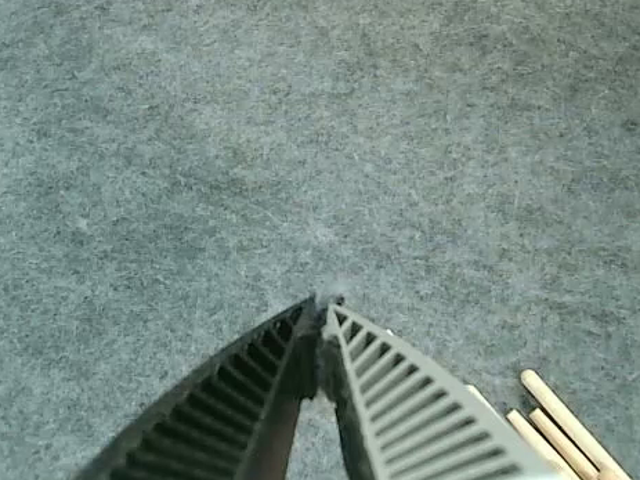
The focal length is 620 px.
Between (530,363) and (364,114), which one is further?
(364,114)

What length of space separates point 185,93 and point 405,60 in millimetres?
89

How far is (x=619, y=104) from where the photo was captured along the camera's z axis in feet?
0.791

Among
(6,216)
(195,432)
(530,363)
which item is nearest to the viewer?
(195,432)

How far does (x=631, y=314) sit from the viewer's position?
212 millimetres

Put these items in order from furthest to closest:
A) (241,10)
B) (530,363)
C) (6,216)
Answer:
1. (241,10)
2. (6,216)
3. (530,363)

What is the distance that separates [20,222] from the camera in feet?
0.759

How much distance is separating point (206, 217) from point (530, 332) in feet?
0.396

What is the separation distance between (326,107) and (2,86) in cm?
13.1

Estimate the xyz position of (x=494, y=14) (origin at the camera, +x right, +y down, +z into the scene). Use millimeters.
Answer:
(73, -94, 258)

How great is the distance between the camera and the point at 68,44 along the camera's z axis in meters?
0.260

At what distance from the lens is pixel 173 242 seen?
227mm

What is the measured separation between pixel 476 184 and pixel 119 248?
13.2cm

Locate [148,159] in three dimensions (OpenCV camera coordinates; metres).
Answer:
(-0.065, -0.031, 0.239)

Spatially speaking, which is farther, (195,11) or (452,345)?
(195,11)

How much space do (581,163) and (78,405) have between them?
7.75 inches

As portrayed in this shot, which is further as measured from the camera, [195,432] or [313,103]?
[313,103]

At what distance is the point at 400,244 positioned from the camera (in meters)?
0.223

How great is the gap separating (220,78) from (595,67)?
0.151 meters

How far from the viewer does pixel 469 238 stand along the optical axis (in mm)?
223

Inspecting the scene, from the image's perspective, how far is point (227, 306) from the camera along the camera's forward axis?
0.713 feet

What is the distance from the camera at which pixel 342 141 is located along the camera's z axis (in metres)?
0.239

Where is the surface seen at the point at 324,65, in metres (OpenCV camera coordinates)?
(0.002, -0.071, 0.251)
